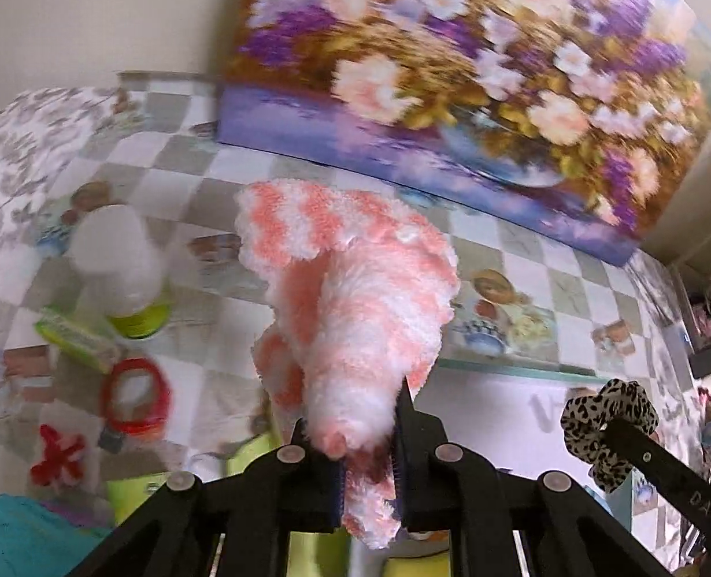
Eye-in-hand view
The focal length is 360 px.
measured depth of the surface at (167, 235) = 11.2 inches.
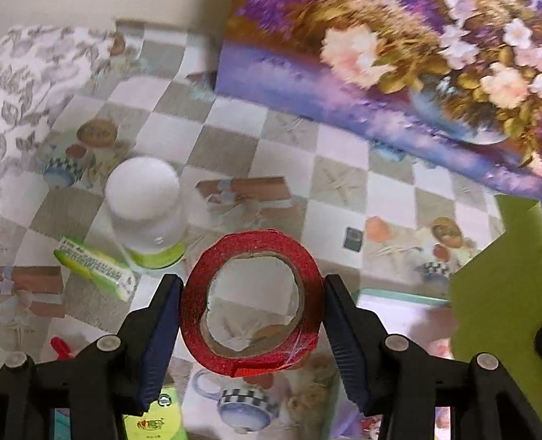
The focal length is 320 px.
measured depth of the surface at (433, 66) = 12.0 inches.
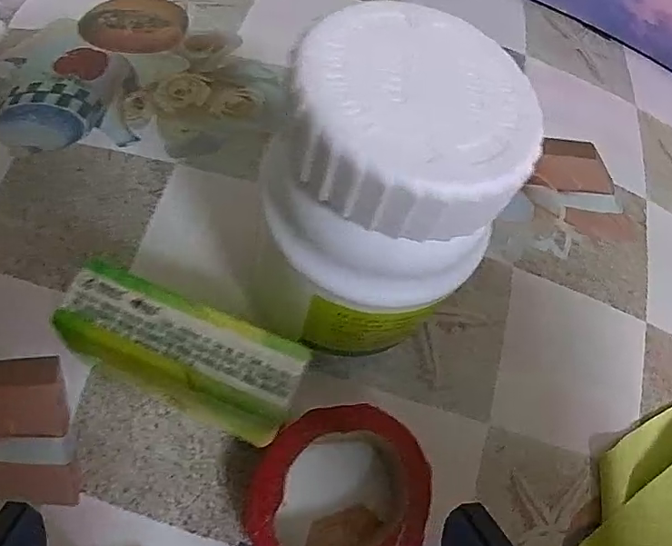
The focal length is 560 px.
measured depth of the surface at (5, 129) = 7.8 inches.
